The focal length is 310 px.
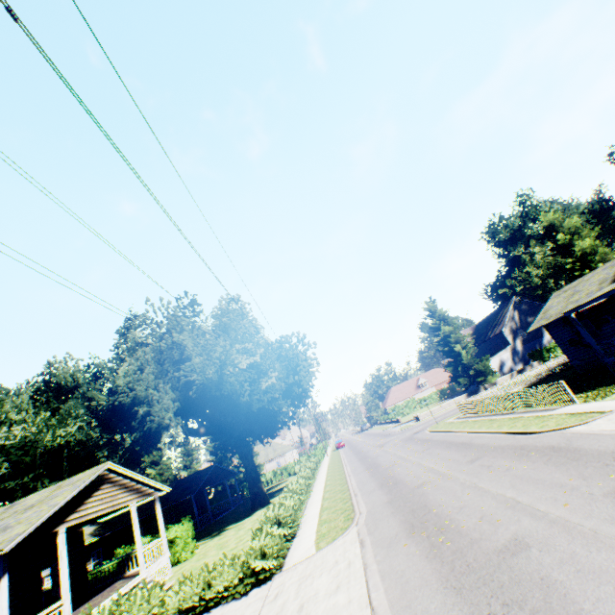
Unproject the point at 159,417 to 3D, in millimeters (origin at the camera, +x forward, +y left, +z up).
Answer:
(24375, 11692, -8722)

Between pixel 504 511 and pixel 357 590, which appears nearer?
pixel 357 590

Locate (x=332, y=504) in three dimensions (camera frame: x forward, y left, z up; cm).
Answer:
(1730, -143, -1111)

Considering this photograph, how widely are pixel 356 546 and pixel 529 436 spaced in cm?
946

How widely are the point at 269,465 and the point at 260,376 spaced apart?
191ft

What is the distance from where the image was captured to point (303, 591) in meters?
8.86

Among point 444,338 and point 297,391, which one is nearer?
point 297,391

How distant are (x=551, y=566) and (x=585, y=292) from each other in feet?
81.2

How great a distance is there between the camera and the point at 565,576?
5.29m

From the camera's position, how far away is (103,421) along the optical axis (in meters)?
30.0

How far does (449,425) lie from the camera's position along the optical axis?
2731 cm

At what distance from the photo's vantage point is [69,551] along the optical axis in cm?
1822

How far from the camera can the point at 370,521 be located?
12258mm

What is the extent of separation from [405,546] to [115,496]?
613 inches

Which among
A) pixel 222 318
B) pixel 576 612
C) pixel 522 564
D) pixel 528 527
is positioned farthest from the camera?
pixel 222 318

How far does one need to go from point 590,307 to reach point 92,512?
33348 mm

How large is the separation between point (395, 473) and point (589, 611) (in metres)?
15.4

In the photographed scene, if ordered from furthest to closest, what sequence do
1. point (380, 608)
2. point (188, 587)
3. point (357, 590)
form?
1. point (188, 587)
2. point (357, 590)
3. point (380, 608)

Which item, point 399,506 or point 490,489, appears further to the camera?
point 399,506

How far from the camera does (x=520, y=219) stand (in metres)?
56.6

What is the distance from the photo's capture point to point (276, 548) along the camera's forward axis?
12500 mm

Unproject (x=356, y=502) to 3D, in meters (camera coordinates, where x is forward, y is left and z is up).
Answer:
(16.17, -2.60, -10.23)

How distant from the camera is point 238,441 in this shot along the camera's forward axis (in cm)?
3181
